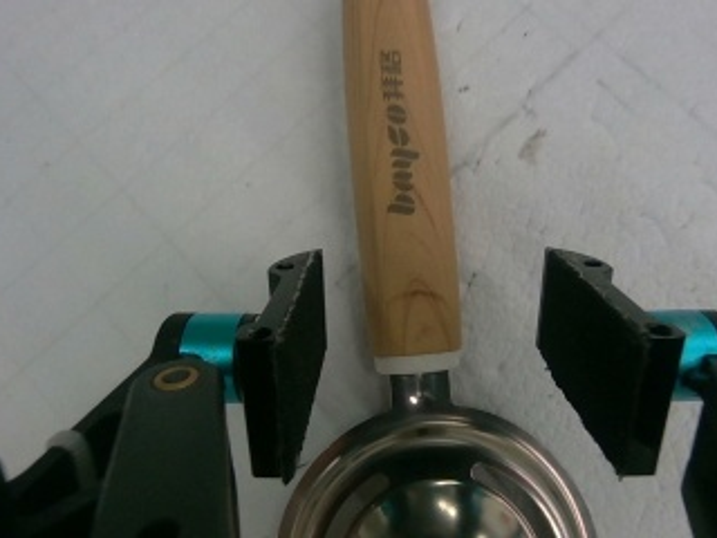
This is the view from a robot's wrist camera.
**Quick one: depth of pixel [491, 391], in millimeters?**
Around 115 millimetres

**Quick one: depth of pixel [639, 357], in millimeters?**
Around 66 millimetres

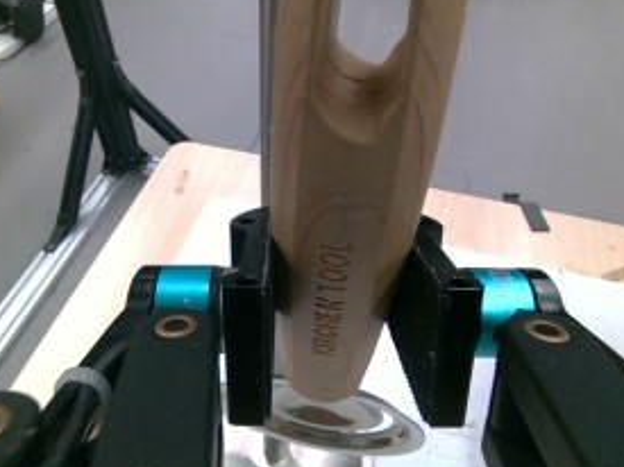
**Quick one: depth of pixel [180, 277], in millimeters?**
Around 86 millimetres

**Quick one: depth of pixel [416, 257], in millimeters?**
Around 89 millimetres

